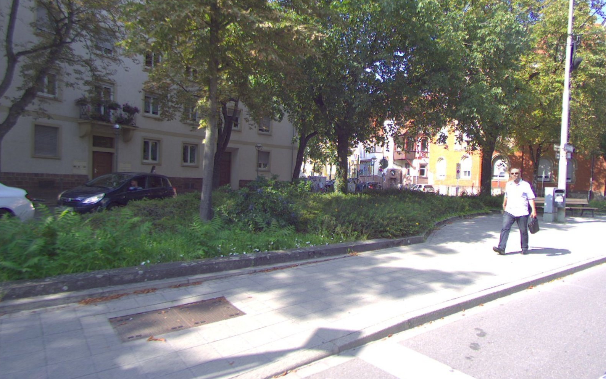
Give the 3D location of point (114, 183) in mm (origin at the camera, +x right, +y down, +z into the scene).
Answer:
(-5952, -175, 12045)

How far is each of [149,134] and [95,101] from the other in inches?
177

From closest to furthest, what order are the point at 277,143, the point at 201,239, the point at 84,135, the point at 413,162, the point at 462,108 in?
the point at 201,239, the point at 462,108, the point at 84,135, the point at 277,143, the point at 413,162

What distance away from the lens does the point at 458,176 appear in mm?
38728

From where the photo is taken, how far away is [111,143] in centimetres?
2358

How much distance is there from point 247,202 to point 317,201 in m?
3.67

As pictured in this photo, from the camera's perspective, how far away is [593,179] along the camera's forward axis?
3766 cm

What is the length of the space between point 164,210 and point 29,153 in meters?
14.6

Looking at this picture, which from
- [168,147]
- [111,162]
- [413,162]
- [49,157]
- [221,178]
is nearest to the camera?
[49,157]

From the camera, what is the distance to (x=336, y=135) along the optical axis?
50.7ft

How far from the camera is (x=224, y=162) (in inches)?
1210

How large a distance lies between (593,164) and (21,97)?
152 feet

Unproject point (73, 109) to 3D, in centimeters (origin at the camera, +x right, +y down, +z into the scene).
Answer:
(-1277, -427, 2126)

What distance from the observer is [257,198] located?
8231mm

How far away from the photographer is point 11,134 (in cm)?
1865

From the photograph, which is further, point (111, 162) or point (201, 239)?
point (111, 162)

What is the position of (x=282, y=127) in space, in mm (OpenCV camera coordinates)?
(-1811, -5266, 33303)

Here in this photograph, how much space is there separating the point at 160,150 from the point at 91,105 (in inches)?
200

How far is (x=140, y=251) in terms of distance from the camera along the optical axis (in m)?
5.42

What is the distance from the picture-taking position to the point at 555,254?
767 centimetres

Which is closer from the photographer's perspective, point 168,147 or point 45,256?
point 45,256

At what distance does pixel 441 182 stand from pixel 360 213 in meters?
41.3

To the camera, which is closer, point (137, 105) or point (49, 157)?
point (49, 157)
